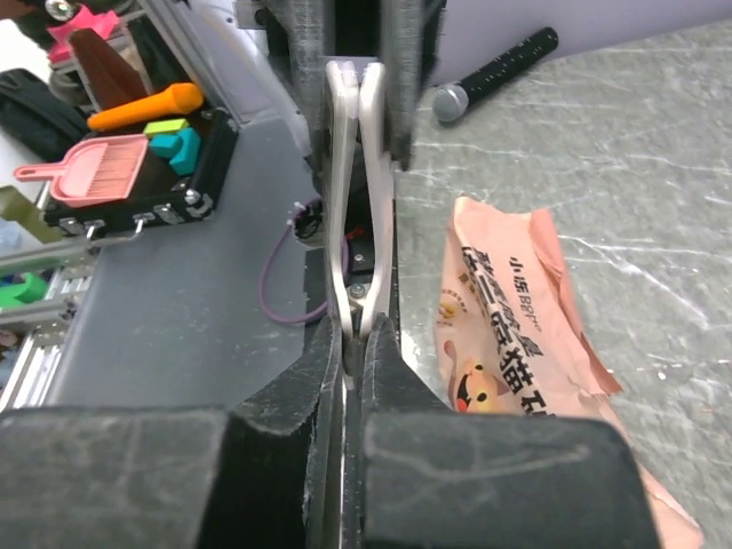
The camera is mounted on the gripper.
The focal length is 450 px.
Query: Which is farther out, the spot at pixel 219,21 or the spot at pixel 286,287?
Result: the spot at pixel 286,287
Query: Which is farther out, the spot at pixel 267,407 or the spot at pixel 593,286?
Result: the spot at pixel 593,286
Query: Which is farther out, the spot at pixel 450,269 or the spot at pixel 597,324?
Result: the spot at pixel 597,324
